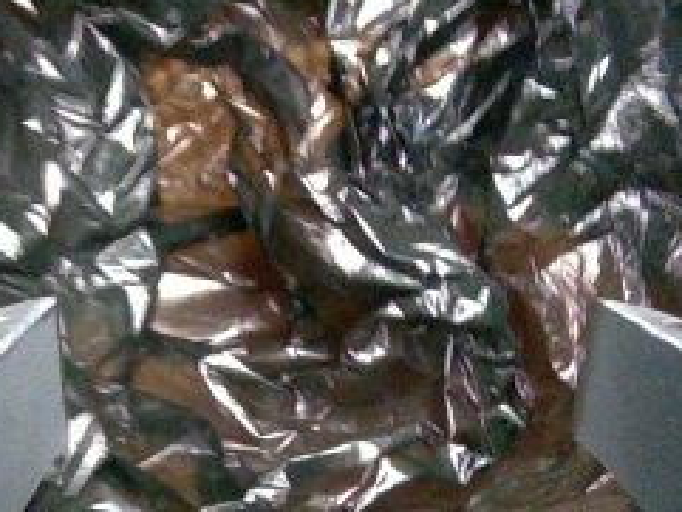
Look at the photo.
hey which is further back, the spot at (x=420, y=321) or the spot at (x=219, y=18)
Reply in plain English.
From the camera's viewpoint, the farther of the spot at (x=420, y=321) and the spot at (x=219, y=18) is the spot at (x=219, y=18).
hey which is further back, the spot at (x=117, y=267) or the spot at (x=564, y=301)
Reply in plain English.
From the camera's viewpoint, the farther of the spot at (x=117, y=267) and the spot at (x=564, y=301) is the spot at (x=564, y=301).
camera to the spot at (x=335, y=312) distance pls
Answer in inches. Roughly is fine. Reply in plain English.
Seen from the camera, the spot at (x=335, y=312) lies at a depth of 8 inches.
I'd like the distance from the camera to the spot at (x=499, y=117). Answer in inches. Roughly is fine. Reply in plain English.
The distance from the camera to the spot at (x=499, y=117) is 9 inches.
